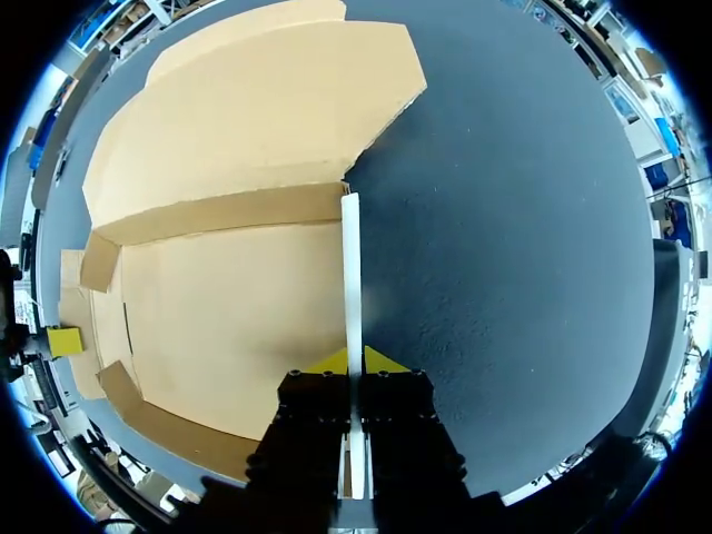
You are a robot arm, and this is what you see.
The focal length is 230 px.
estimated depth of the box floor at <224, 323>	0.118 metres
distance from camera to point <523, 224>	0.117 metres
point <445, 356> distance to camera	0.116 metres
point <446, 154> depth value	0.118 metres
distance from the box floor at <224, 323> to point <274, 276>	0.044 metres
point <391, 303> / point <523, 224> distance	0.096 metres
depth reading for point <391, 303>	0.117 metres
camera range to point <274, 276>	0.119 metres
